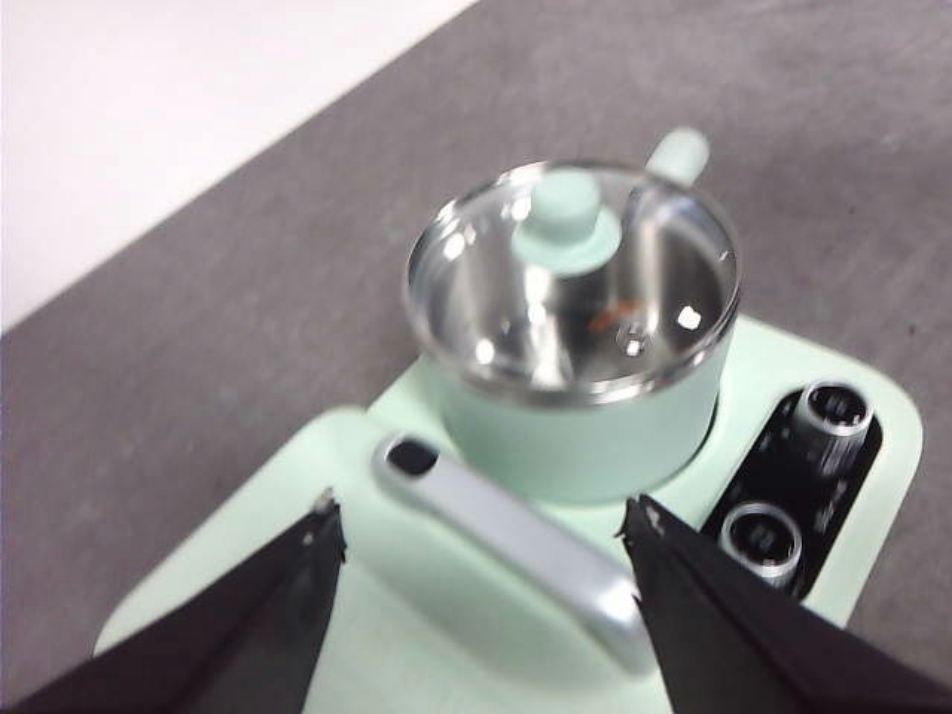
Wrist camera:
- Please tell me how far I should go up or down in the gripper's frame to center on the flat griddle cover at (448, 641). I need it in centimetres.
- Down by 13.0cm.
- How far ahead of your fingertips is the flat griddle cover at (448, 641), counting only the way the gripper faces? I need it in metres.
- 0.100m.
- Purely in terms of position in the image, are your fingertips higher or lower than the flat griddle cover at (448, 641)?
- Higher.
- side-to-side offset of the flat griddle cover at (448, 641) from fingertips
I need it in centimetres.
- Left by 1.5cm.
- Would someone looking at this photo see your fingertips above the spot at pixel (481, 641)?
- Yes.
